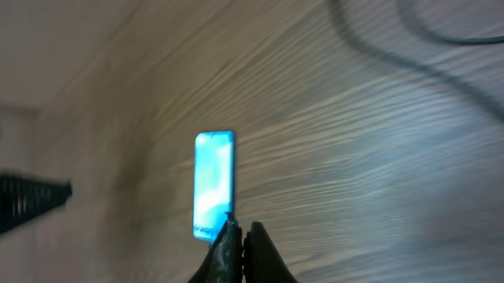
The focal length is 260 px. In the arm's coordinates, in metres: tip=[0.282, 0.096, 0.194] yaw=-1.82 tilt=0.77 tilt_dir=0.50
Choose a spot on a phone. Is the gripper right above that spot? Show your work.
Phone: at (214, 154)
Where the gripper would land: (361, 191)
Error right in the picture ≈ -0.198 m
Error up in the picture ≈ 0.045 m
Picture right, in the arm's axes = (cos(yaw), sin(yaw)) = (cos(-1.82), sin(-1.82)) = (-0.247, -0.969)
Picture up, in the arm's axes = (-sin(yaw), cos(yaw)) = (0.969, -0.247)
Move = error right × picture right + error up × picture up = -0.198 × (-0.247, -0.969) + 0.045 × (0.969, -0.247) = (0.093, 0.181) m
New position = tip + move = (0.282, 0.096) + (0.093, 0.181) = (0.375, 0.277) m
Distance to move = √(0.093² + 0.181²) = 0.203 m
Lined up (within 0.02 m)? 0.203 ≥ 0.02, so no
